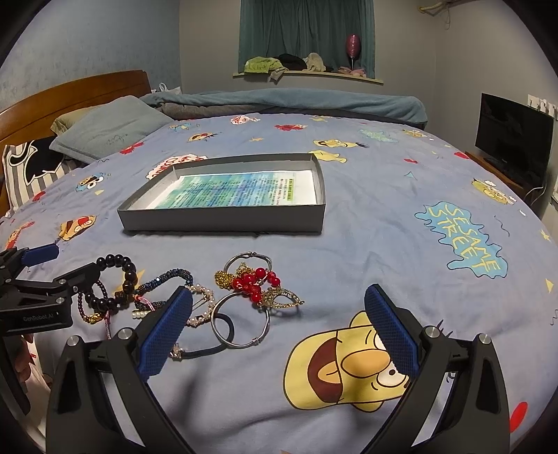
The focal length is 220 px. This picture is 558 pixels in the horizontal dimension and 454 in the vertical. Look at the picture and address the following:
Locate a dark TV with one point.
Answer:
[512, 140]

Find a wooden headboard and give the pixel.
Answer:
[70, 94]

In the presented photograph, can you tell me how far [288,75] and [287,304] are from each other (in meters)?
2.401

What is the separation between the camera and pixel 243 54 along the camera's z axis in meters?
1.743

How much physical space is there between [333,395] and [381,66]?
259.1cm

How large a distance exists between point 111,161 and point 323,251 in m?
0.769

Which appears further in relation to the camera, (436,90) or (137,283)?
(436,90)

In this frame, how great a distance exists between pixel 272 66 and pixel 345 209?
7.285 ft

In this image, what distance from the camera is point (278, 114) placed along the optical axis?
1.079 meters

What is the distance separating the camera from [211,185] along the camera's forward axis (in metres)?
0.374

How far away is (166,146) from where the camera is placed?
2.179 ft

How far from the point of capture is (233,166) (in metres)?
0.401

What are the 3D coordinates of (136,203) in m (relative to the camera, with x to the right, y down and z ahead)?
(-0.236, -0.042, 0.304)

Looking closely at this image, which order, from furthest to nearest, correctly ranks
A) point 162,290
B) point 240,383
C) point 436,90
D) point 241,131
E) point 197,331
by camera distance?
point 436,90, point 241,131, point 162,290, point 197,331, point 240,383

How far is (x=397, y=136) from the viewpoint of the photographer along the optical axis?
696 mm

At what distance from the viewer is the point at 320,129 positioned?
0.738 meters

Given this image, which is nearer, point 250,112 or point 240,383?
point 240,383

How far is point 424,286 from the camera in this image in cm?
16.5

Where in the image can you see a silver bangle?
(241, 325)

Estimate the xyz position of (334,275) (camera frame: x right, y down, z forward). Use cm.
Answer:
(5.1, 4.1, 18.2)
